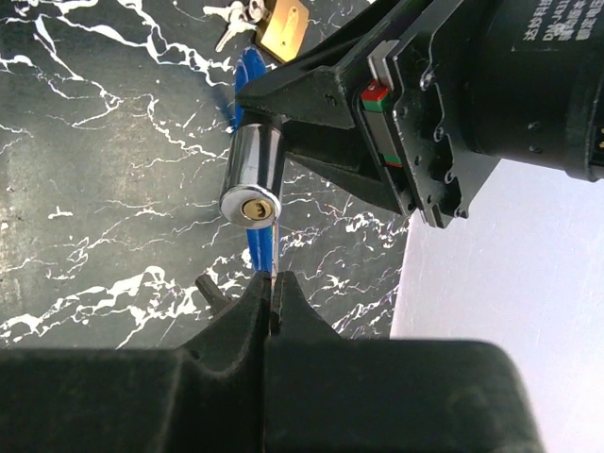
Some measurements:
Compute the depth of pixel (531,84) in camera coordinates.
[A] 246 millimeters [B] 118 millimeters
B

Now determine: pixel (528,153) or pixel (86,327), which is farther from the camera?
[A] pixel (528,153) [B] pixel (86,327)
B

How far is pixel (397,287) from where the picture was taken?
[A] 1118 millimeters [B] 764 millimeters [C] 1636 millimeters [D] 522 millimeters
B

Between pixel (134,267) and pixel (397,287), how far is it?
[A] 177 millimeters [B] 256 millimeters [C] 370 millimeters [D] 535 millimeters
D

Find the depth of pixel (420,112).
[A] 420 millimeters [B] 130 millimeters [C] 234 millimeters
B

From this vantage point, how far off is pixel (134,267)?
[A] 585 millimeters [B] 343 millimeters [C] 118 millimeters [D] 201 millimeters
B

Estimate the distance between the camera and pixel (103,54).
[A] 180 millimeters [B] 451 millimeters [C] 114 millimeters [D] 285 millimeters
D

